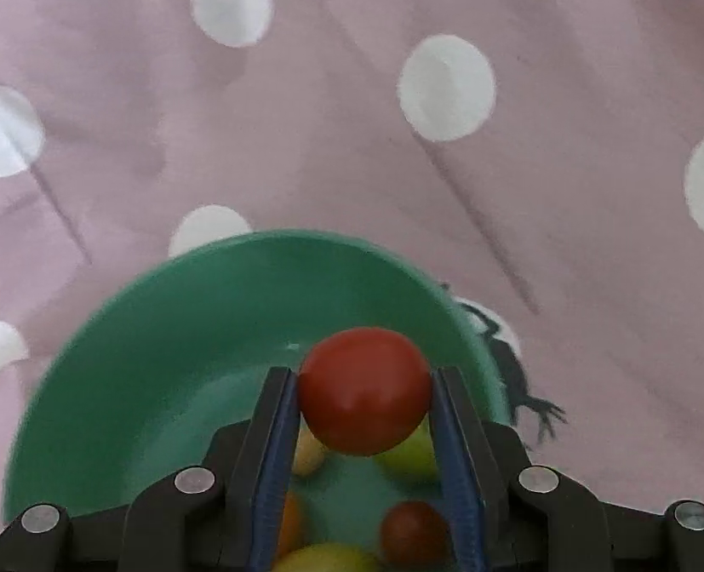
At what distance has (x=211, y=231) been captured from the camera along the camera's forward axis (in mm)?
368

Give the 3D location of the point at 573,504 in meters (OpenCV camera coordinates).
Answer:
(0.035, 0.035, 0.073)

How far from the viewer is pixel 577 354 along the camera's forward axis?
0.847 feet

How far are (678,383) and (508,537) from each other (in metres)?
0.21

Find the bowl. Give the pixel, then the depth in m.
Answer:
(93, 420), 0.230 m

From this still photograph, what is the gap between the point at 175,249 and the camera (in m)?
0.37

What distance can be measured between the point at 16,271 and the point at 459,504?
1.239 feet

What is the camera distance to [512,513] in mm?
77

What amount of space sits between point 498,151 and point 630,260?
10.2cm

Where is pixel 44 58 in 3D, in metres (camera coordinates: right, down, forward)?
(-0.210, -0.149, 0.286)

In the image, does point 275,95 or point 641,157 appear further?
point 275,95

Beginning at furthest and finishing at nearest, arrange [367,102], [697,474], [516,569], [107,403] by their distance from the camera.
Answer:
[367,102] → [107,403] → [697,474] → [516,569]

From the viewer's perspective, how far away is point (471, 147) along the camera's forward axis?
308mm

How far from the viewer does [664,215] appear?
0.823 ft

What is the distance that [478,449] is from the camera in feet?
0.29

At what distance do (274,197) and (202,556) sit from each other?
31.3 centimetres

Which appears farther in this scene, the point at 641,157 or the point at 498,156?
the point at 498,156

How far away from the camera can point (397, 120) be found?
0.33 metres
